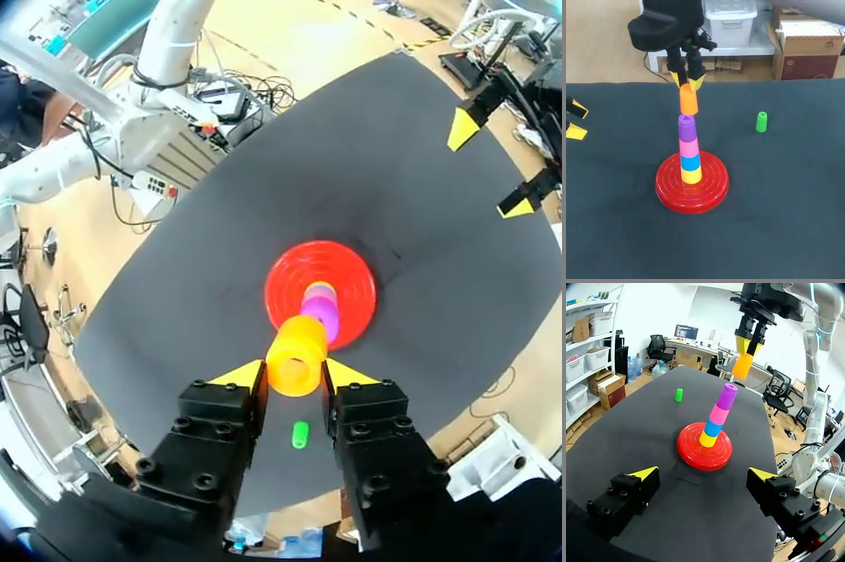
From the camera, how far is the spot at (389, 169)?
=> It's 34.6 cm away.
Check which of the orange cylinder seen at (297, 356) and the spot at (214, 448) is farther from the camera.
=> Looks like the orange cylinder seen at (297, 356).
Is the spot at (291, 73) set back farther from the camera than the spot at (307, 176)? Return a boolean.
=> True
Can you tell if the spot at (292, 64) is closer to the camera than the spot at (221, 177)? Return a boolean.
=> False
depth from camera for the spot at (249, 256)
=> Close to 40.6 cm.
